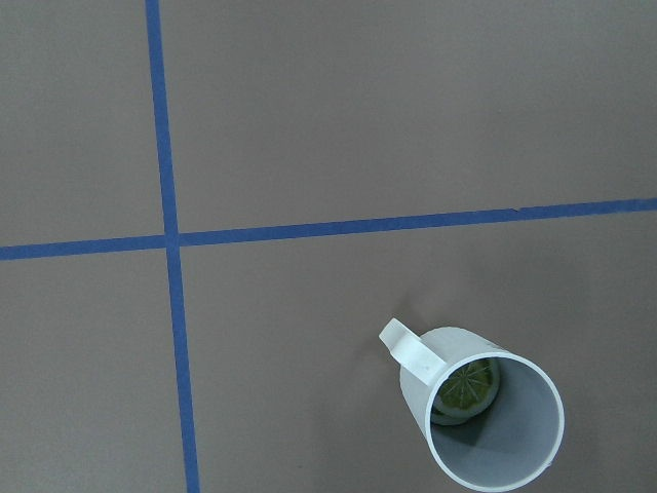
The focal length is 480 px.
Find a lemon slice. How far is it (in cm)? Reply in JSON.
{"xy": [468, 390], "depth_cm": 35.9}
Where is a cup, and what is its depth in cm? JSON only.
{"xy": [505, 446], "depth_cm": 32.4}
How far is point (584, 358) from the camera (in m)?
0.381
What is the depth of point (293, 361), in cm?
37.0
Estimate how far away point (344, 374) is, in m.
0.373
